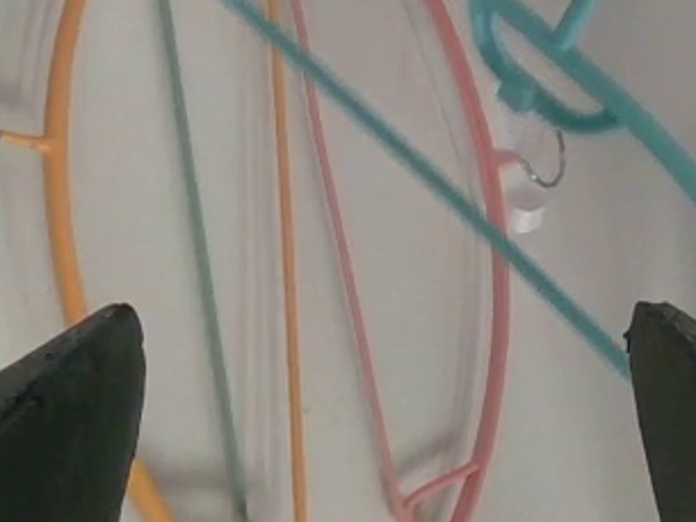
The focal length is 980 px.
What is the distance between the camera and the spot at <124, 151>? In mm, please. Roughly is fine.
414mm

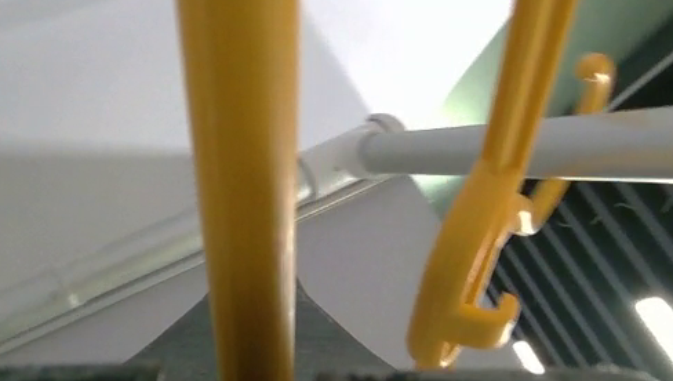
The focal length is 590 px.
What is the distance between the camera and the spot at <184, 269>? In mm, please. Roughly is fine.
905mm

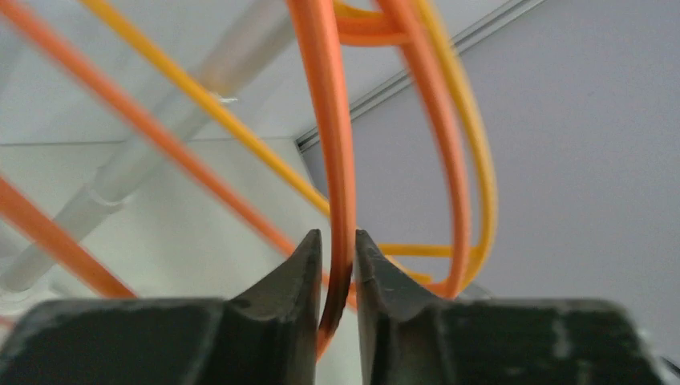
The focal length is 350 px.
What is the distance between the camera and the spot at <157, 262>? In mm, please. Roughly is fine.
465mm

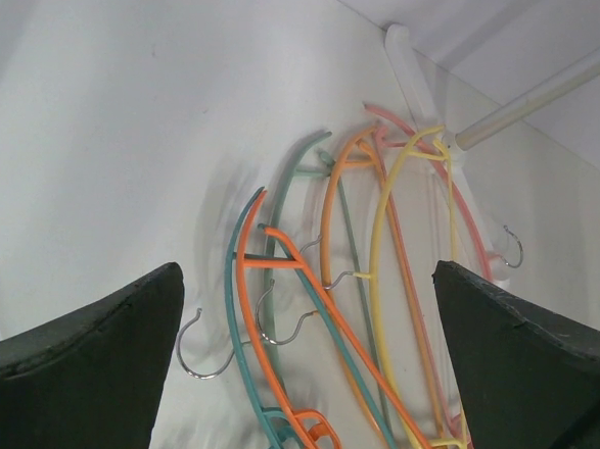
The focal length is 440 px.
What is the distance between the camera and the spot at <384, 344>? In mm, please. Roughly is fine.
441mm

